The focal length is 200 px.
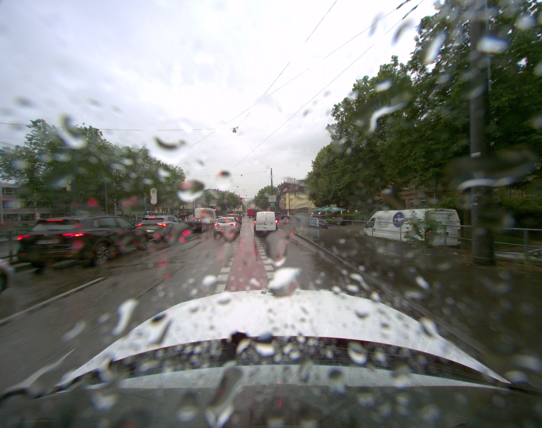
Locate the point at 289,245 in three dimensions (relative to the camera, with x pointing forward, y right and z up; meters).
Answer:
(10.07, 0.75, -1.58)

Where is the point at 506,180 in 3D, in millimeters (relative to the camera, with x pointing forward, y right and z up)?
(14309, 16353, 2290)

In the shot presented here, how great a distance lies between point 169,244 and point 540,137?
19712 mm

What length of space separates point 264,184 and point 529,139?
38.4 m

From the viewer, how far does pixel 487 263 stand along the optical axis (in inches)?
198

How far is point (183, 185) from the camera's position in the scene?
72116 millimetres

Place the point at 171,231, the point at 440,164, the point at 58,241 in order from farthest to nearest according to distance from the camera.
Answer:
the point at 440,164 → the point at 171,231 → the point at 58,241

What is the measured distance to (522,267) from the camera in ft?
15.5

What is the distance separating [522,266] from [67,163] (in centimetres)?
5374

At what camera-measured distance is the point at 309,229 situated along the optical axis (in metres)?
21.6

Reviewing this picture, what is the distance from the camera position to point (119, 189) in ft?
180

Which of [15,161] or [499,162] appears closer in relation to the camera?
[499,162]

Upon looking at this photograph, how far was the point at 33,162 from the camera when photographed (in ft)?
109

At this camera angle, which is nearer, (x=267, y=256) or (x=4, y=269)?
(x=4, y=269)

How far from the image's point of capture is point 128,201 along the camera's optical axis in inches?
2125

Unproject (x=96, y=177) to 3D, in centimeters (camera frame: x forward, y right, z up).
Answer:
(3954, -3482, 670)

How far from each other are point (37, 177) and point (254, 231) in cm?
4576

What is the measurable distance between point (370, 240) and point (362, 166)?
14947 mm

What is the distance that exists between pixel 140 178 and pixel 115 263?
1840 inches

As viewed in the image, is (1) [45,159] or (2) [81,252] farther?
(1) [45,159]

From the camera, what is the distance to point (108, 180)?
174 ft

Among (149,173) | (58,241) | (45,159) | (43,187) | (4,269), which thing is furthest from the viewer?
(149,173)

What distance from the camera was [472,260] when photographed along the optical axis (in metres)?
5.29
